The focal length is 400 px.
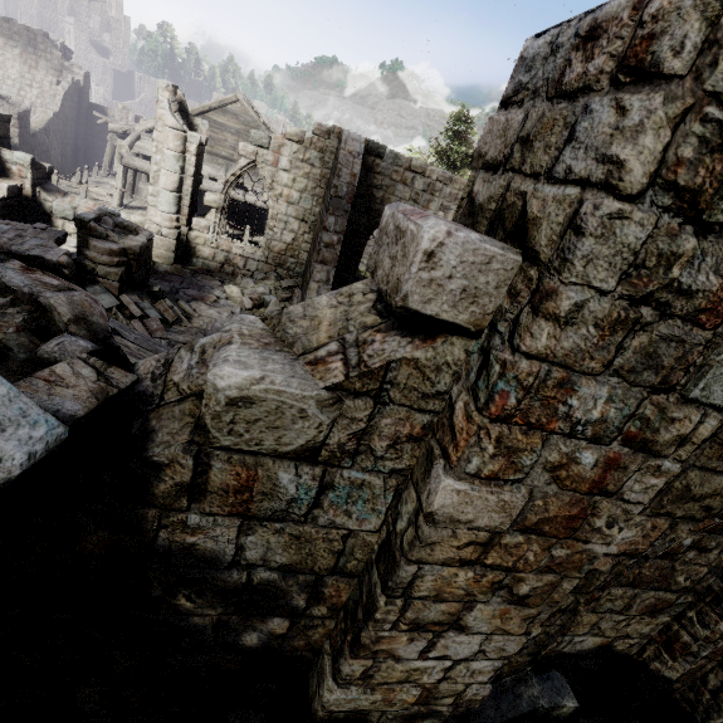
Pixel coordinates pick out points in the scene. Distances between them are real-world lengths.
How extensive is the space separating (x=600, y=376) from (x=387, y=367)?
95 cm

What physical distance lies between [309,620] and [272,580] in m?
0.58

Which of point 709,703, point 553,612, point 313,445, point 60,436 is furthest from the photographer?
point 709,703

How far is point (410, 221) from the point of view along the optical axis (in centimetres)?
188

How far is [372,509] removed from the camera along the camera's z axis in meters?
2.46

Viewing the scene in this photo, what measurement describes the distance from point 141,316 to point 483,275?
392 inches

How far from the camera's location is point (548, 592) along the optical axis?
2586mm

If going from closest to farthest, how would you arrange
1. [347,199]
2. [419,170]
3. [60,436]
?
[60,436]
[347,199]
[419,170]

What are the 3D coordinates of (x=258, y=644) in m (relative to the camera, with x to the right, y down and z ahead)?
(-0.77, 2.12, 2.96)

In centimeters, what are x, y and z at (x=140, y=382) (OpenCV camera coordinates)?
(-132, 13, 240)

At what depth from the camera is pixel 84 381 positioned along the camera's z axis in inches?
76.7

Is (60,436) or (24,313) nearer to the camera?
(60,436)

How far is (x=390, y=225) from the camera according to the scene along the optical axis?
2.17 m

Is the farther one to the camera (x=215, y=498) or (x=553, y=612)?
(x=553, y=612)

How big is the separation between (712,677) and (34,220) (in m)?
19.5

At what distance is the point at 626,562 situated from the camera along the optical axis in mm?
3202

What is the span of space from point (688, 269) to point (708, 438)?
65.8 inches

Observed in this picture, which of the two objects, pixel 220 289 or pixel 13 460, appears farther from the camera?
pixel 220 289

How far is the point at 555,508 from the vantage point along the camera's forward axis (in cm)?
218

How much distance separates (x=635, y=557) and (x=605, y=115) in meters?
3.26

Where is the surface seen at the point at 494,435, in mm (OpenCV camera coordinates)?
(616, 344, 1854)

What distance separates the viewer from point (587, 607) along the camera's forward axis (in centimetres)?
353

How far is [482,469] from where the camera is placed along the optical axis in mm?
1948
